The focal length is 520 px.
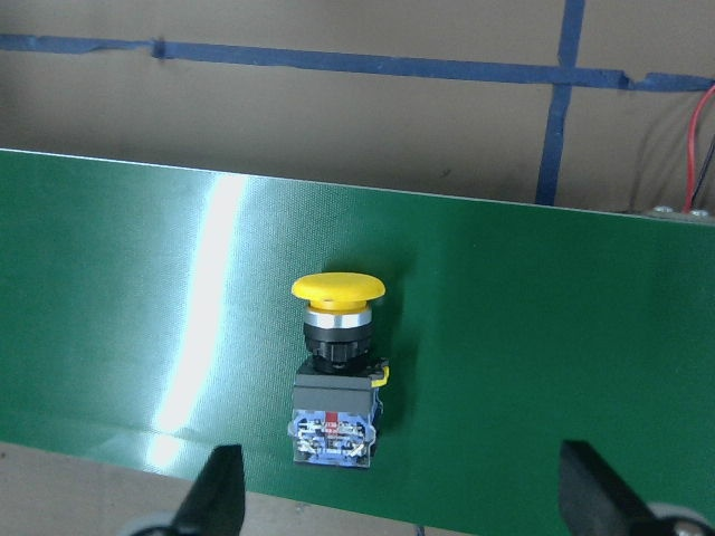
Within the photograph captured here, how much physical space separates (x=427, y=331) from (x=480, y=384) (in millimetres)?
34

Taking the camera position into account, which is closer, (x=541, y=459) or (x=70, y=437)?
(x=541, y=459)

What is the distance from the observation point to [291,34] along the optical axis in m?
0.30

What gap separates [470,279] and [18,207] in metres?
0.23

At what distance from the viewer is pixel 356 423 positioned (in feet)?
0.69

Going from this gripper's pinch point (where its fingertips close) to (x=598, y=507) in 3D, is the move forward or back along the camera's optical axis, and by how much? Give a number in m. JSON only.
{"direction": "back", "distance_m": 0.038}

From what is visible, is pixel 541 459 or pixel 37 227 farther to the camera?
pixel 37 227

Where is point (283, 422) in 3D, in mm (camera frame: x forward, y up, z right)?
(246, -75, -39)

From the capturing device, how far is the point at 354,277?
0.734ft

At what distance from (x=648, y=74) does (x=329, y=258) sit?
0.644 ft

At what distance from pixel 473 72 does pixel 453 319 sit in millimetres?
144

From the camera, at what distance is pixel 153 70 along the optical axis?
315 millimetres

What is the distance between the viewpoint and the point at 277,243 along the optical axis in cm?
24.0

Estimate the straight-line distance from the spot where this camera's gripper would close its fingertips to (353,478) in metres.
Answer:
0.09

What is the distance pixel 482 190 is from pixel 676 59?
0.392 ft

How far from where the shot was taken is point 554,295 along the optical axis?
222 millimetres

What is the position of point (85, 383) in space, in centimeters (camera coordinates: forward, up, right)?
(26.1, -6.0, -14.1)

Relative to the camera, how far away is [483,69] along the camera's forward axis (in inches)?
11.20

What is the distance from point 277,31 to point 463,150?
128mm

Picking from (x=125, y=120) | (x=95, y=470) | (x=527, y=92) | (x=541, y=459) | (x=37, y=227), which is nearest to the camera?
(x=541, y=459)

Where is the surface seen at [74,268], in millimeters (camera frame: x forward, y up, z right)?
(258, -2, -145)

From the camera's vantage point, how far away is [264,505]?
331 mm

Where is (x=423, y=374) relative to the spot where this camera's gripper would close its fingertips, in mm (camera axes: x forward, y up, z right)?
(75, 10, 16)

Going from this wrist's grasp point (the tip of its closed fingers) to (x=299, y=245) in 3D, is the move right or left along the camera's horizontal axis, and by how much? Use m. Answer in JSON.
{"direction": "left", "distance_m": 0.040}

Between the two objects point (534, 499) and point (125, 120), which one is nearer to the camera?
point (534, 499)

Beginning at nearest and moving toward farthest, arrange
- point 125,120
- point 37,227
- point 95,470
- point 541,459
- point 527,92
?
point 541,459, point 37,227, point 527,92, point 125,120, point 95,470

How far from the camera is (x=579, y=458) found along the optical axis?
5.23 inches
